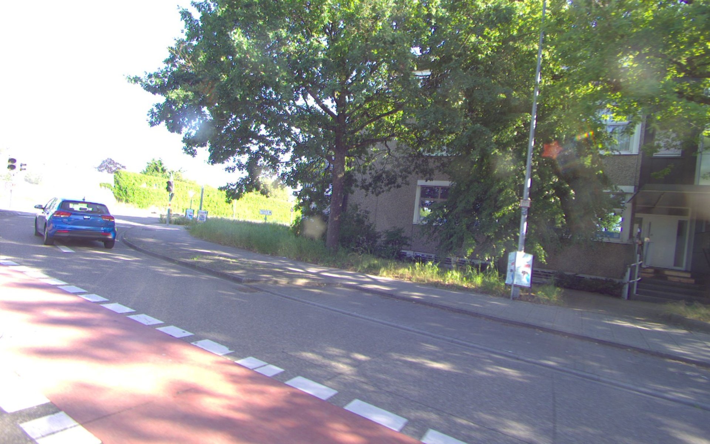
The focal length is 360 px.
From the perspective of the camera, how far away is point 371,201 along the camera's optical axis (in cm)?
2235

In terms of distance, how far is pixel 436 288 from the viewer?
10220 mm

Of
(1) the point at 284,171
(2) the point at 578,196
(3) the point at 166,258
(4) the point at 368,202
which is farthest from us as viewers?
(4) the point at 368,202

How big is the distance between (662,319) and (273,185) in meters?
15.5

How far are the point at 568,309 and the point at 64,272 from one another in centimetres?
1135

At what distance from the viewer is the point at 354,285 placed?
9359 millimetres

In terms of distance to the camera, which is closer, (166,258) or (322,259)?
(166,258)

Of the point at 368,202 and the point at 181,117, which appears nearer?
the point at 181,117

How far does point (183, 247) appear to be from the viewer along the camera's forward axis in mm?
13560

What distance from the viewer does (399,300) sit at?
27.7ft

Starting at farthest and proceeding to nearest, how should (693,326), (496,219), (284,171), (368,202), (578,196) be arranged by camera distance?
(368,202) → (284,171) → (578,196) → (496,219) → (693,326)

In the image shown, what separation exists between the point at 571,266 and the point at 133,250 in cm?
1803

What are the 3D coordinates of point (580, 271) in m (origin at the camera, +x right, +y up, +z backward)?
(10.21, -1.74, -16.63)

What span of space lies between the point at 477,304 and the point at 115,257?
9.83m

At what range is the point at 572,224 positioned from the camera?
42.0ft

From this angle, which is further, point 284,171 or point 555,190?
point 284,171

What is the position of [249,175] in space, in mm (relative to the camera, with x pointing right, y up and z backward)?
(-4689, 2373, -16018)

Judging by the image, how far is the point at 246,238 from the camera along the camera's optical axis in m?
15.2

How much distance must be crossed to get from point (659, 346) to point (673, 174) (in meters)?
12.8

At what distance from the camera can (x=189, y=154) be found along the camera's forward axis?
14.7m

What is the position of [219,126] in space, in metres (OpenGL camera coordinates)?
(-5.10, 3.76, -13.55)

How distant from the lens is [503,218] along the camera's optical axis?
11.2m

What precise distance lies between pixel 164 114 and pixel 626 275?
18.9 metres
